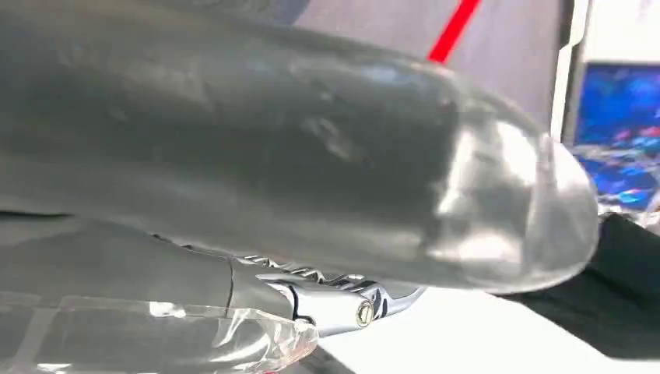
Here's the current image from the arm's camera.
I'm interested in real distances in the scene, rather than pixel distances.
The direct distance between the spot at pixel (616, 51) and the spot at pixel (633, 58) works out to 0.17m.
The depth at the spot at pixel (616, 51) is 3.36m.
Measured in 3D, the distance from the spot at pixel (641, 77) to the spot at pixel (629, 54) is 0.32m.
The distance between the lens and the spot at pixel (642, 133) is 3.78m.
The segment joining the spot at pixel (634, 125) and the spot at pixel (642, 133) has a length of 0.13m.
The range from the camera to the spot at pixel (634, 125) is 3.77m.
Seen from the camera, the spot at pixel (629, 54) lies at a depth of 3.33m.
